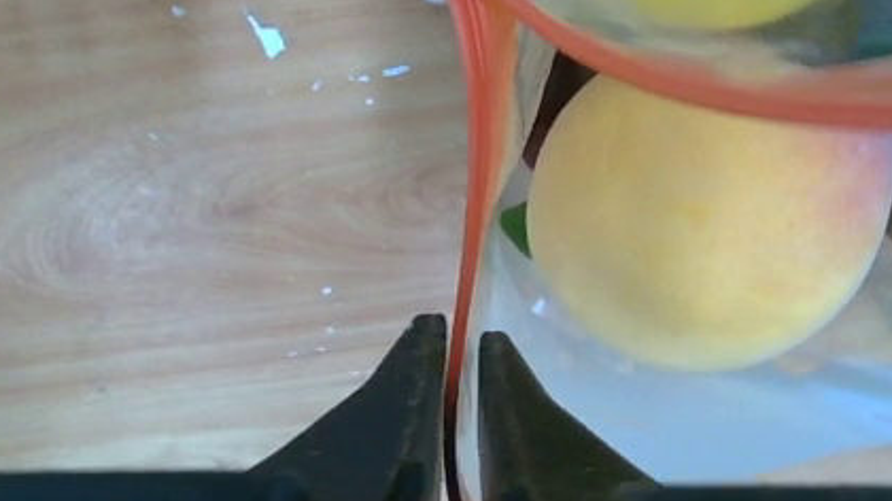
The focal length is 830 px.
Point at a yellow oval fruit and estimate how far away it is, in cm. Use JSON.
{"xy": [701, 236], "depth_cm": 16.4}
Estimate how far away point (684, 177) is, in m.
0.164
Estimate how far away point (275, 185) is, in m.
0.276
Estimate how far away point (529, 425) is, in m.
0.098
